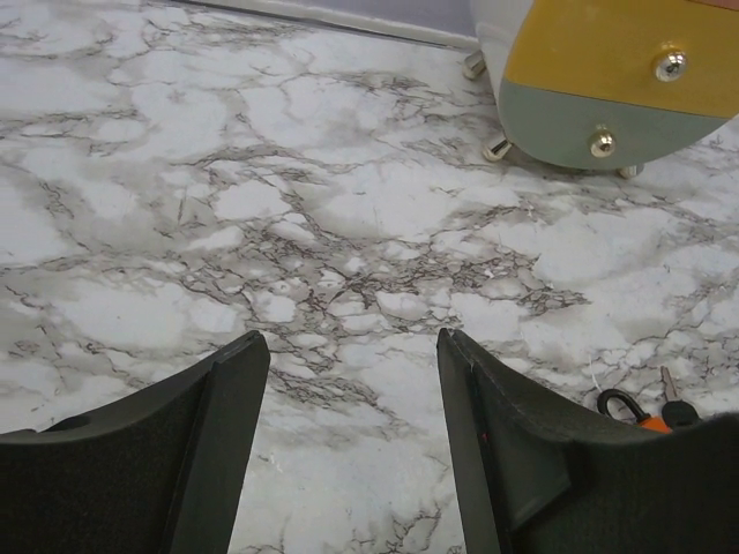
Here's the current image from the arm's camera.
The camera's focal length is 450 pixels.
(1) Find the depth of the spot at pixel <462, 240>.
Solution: About 38.4 cm
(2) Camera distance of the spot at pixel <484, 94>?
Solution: About 49.3 cm
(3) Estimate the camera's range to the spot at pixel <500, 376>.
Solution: About 9.9 cm
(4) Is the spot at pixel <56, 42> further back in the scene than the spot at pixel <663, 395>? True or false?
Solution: True
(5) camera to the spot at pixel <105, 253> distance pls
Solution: About 31.4 cm
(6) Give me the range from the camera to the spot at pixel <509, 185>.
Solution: About 43.0 cm
